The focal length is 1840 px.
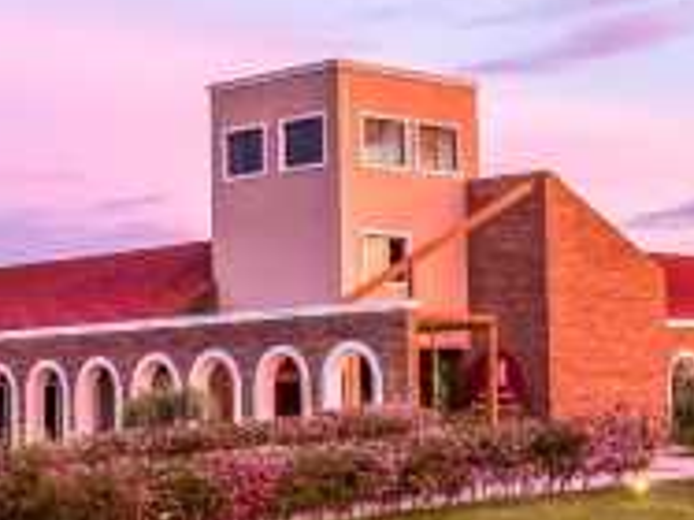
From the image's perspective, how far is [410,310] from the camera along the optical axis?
30.4 m

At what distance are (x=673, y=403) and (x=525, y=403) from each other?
482 centimetres

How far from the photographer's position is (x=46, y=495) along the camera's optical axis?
16908 millimetres

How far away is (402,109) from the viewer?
35.1 metres

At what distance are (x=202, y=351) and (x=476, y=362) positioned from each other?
199 inches

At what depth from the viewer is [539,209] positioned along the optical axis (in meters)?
33.4

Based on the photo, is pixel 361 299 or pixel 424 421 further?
pixel 361 299

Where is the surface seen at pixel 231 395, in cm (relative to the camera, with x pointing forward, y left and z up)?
(3405, 212, -250)

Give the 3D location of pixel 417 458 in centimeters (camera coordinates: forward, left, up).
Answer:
(2094, -80, -226)

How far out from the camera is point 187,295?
3681 cm

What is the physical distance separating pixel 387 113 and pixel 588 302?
17.0 feet

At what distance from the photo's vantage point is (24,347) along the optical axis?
127ft

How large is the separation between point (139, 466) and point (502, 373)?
15.3 metres

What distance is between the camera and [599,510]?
1997 centimetres

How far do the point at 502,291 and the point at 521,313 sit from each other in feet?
2.41

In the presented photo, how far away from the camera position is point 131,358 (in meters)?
35.7

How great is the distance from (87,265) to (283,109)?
33.7 feet

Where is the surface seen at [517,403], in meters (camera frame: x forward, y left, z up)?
(32.75, -3.04, -2.55)

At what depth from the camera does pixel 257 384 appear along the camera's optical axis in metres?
32.9

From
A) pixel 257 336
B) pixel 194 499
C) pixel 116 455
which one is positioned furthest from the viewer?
pixel 257 336

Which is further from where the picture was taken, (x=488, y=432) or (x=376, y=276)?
(x=376, y=276)

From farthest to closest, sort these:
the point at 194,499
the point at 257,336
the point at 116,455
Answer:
1. the point at 257,336
2. the point at 116,455
3. the point at 194,499

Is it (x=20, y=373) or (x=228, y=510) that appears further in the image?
(x=20, y=373)
